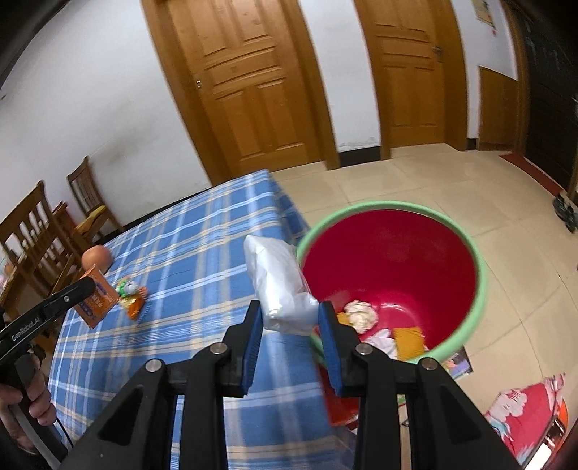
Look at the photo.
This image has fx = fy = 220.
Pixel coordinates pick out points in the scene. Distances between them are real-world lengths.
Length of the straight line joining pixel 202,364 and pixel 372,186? 1.44 m
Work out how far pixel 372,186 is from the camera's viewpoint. 1.31 m
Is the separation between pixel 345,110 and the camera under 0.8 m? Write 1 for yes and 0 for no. 0
